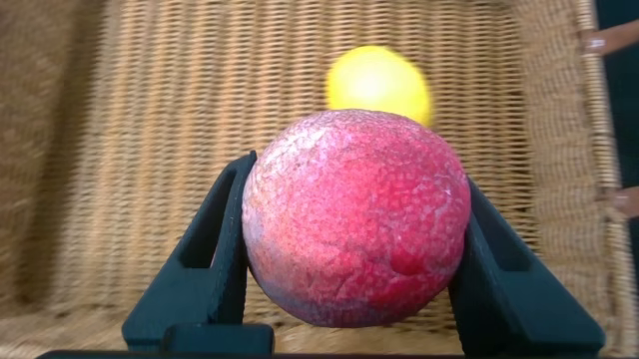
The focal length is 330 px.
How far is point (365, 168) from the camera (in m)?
0.09
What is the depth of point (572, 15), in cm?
22.9
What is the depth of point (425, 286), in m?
0.09
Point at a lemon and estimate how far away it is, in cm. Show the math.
Location: (375, 83)
Endpoints: (329, 72), (428, 90)
Apparent size = sqrt((428 - 329)**2 + (90 - 72)**2) = 101 px
Real size ~ 6.8 cm
Depth = focal length * real size / apparent size = 330 * 6.8 / 101 = 22.2 cm
